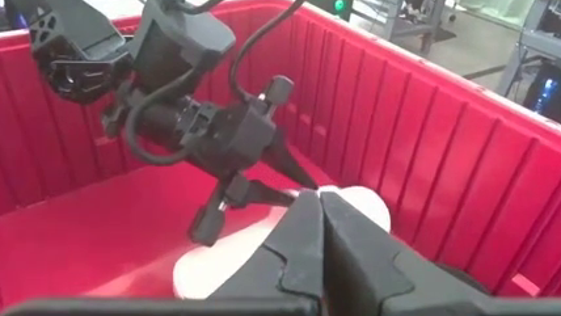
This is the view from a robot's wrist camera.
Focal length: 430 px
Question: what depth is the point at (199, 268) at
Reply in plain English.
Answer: The depth is 41.5cm.

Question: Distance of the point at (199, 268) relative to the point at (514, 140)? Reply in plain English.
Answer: Roughly 30.6cm.

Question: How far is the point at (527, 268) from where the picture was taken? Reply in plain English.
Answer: Looks like 38.8cm.

